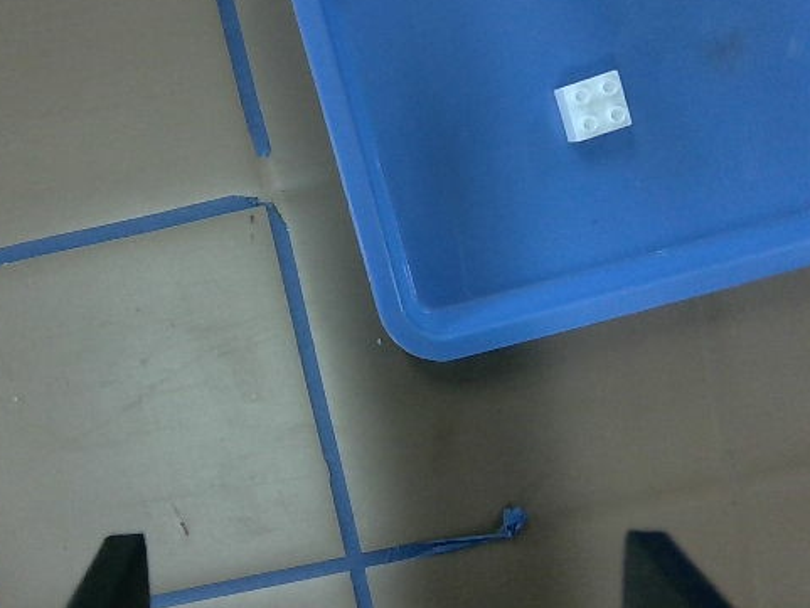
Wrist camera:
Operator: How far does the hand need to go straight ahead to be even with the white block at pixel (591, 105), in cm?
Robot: 29.1
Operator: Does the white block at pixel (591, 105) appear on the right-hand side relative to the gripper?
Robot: yes
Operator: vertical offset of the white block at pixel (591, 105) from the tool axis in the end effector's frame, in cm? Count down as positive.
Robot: -11.5
